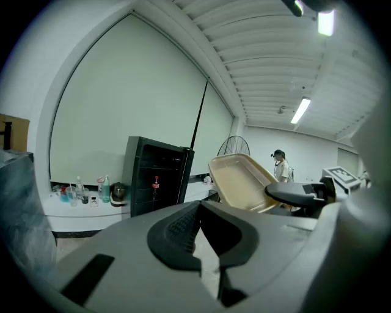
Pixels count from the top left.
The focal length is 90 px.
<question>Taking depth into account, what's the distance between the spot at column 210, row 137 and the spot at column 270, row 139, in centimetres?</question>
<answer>About 328.3 cm.</answer>
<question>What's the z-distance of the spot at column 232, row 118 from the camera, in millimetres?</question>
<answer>About 3041 mm.</answer>
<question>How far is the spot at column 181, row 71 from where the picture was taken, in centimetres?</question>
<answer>About 114.0 cm.</answer>
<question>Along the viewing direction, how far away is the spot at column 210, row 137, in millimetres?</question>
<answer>About 2035 mm.</answer>
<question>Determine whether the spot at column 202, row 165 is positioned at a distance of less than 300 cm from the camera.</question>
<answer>Yes.</answer>
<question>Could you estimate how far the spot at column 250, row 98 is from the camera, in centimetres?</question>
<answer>About 232.7 cm.</answer>
